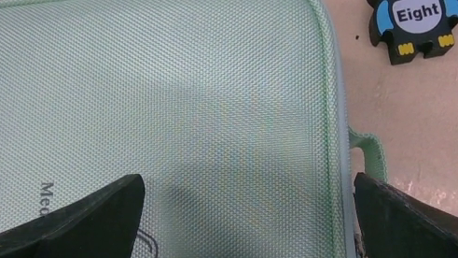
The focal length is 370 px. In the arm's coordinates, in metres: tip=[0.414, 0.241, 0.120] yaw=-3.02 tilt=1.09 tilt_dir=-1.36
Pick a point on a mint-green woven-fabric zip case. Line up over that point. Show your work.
Mint-green woven-fabric zip case: pixel (197, 81)
Going straight down, the gripper lands at: (250, 184)
Gap right in the image ≈ -0.025 m
Gap up in the image ≈ 0.046 m
Image right, in the arm's axes = (cos(yaw), sin(yaw)) = (cos(-3.02), sin(-3.02)) = (-0.993, -0.121)
Image up, in the arm's axes = (-sin(yaw), cos(yaw)) = (0.121, -0.993)
Move = gap right × image right + gap up × image up = -0.025 × (-0.993, -0.121) + 0.046 × (0.121, -0.993) = (0.030, -0.043) m
New position = tip + move = (0.414, 0.241) + (0.030, -0.043) = (0.444, 0.198) m
Length of the move = √(0.030² + (-0.043)²) = 0.052 m
Lined up before the move (within 0.02 m)? 0.052 ≥ 0.02, so no
